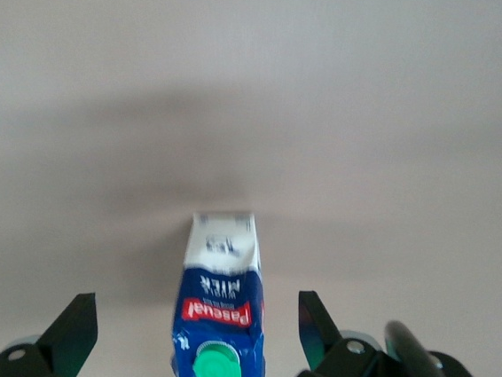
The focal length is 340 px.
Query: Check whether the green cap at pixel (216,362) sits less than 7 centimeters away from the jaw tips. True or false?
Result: false
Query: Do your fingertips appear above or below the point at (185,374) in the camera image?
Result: above
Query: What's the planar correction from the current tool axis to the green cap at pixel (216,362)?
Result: right by 0.9 centimeters; down by 8.6 centimeters
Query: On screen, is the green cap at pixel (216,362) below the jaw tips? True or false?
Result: true
